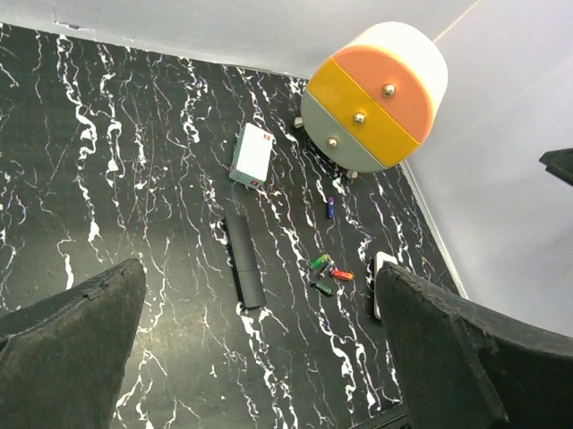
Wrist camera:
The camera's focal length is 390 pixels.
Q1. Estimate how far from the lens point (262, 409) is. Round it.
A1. 20 inches

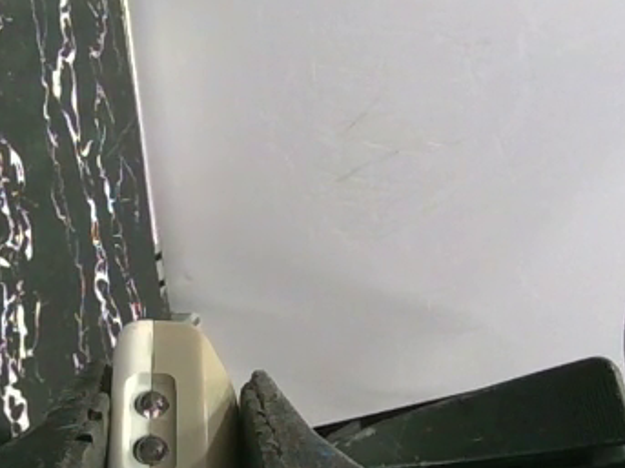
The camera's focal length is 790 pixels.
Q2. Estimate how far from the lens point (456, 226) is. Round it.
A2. 30 inches

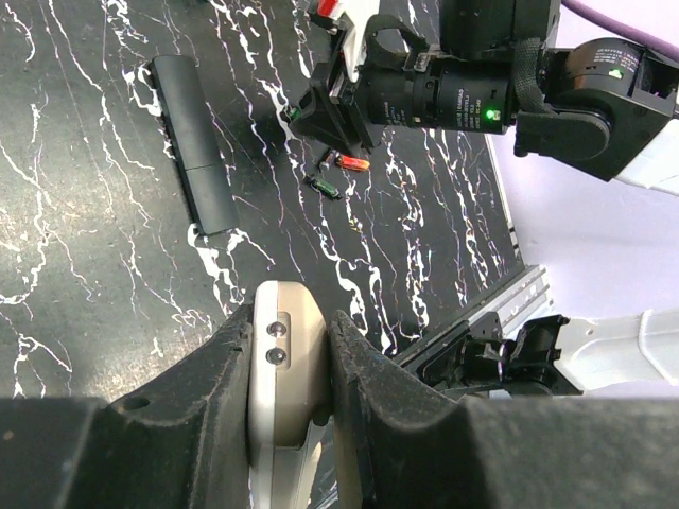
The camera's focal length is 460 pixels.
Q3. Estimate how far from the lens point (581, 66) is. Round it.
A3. 12 inches

